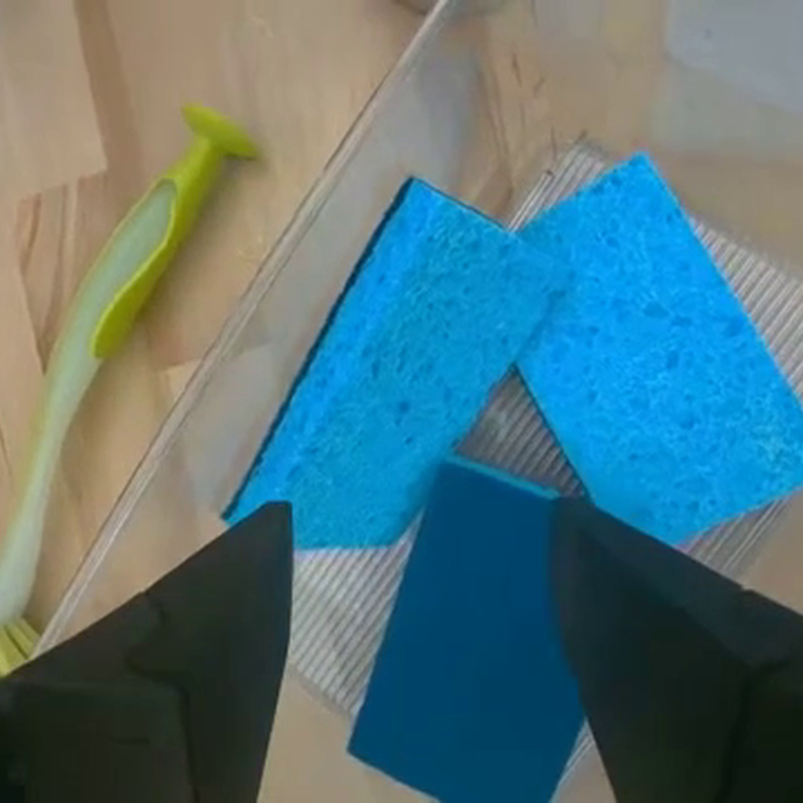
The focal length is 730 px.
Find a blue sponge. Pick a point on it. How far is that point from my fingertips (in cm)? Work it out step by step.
Where the fingertips would meet: pixel (426, 530), depth ≈ 10.9 cm
Blue sponge: pixel (672, 413), depth ≈ 20.5 cm
Ahead = object depth - fingertip depth = 20.5 - 10.9 = 9.6 cm
Right of the fingertips ≈ 7.9 cm
Down from the fingertips ≈ -1.6 cm
Straight-line distance = √(ahead² + right² + down²) = √(9.6² + 7.9² + (-1.6)²) = 12.5 cm
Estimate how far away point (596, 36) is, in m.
0.23
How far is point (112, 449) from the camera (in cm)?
27.4
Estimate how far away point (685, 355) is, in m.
0.20
